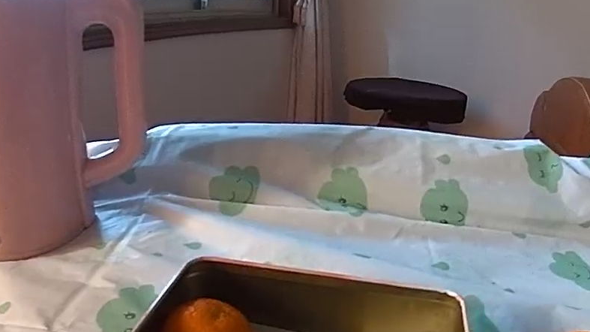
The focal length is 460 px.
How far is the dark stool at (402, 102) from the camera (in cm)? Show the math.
Physical span ≈ 57.2 cm
Opposite edges: (344, 97), (465, 108)
Apparent span = √((465 − 344)² + (108 − 97)²) = 121 px
Depth = focal length × physical span ÷ apparent span = 460 × 57.2 ÷ 121 = 217.5 cm
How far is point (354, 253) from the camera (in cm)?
33.8
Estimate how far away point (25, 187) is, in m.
0.30
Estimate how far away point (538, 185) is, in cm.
41.7
